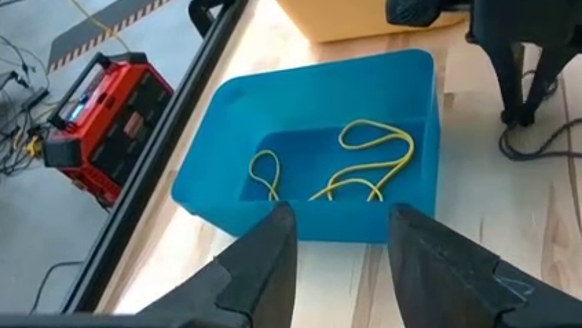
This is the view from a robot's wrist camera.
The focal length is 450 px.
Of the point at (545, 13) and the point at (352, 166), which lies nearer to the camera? the point at (545, 13)
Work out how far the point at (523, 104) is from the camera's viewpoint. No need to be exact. around 12 in
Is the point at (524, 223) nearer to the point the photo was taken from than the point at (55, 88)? yes
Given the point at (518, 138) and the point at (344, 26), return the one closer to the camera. the point at (518, 138)
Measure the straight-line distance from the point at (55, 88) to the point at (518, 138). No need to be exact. around 117 in
